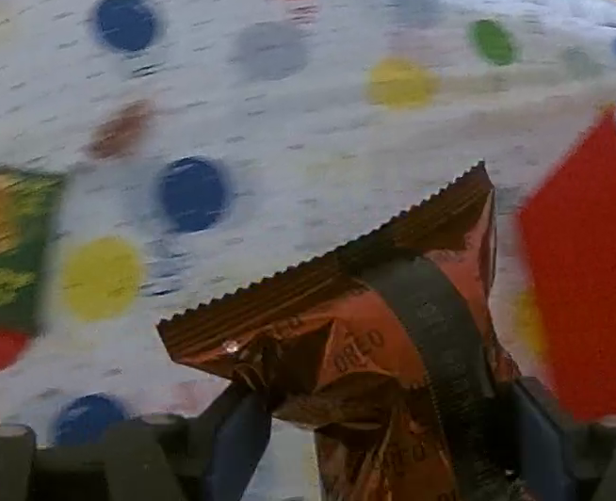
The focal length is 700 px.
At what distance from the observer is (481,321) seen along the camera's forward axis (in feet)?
0.444

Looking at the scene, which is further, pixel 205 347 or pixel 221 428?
pixel 205 347

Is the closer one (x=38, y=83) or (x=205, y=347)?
(x=205, y=347)

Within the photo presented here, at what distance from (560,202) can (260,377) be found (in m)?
0.262

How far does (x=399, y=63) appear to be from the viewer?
0.436m

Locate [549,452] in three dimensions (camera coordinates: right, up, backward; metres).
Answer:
(0.038, -0.032, -0.104)

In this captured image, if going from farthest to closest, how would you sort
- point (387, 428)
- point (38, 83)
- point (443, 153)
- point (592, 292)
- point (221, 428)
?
point (443, 153)
point (38, 83)
point (592, 292)
point (387, 428)
point (221, 428)

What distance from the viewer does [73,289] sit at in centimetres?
30.9

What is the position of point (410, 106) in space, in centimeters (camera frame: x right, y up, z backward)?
(6.1, 8.7, -41.9)

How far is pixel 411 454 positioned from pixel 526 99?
14.69 inches

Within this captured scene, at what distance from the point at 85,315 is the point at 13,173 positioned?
8.2 centimetres

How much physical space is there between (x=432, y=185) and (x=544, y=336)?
4.15 inches

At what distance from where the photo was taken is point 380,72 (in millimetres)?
428

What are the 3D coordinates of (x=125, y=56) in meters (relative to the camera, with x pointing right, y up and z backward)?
(-0.106, 0.109, -0.382)

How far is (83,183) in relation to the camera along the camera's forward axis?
1.103ft

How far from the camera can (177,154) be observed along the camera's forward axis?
1.176ft

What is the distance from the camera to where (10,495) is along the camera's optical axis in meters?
0.080

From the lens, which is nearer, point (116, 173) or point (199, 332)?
point (199, 332)

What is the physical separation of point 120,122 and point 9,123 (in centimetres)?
6.0

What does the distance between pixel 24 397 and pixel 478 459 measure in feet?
0.707

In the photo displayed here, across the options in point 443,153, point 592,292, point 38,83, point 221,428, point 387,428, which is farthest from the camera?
point 443,153

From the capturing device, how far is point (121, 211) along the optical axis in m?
0.334

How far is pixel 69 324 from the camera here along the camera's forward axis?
11.80 inches
